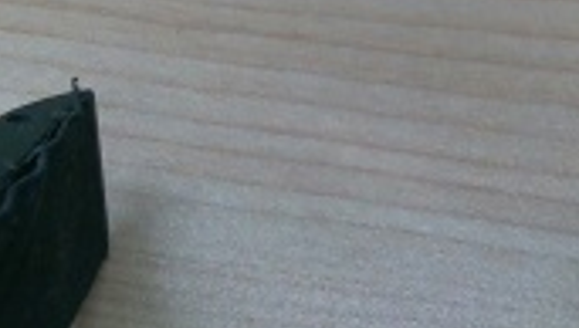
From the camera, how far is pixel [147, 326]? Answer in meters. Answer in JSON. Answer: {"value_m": 0.103}
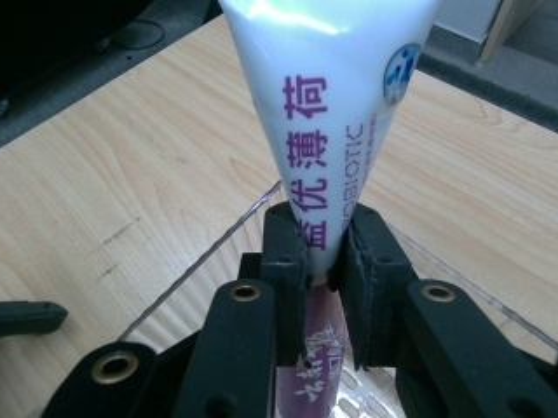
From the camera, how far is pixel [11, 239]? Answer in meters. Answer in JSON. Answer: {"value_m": 0.268}
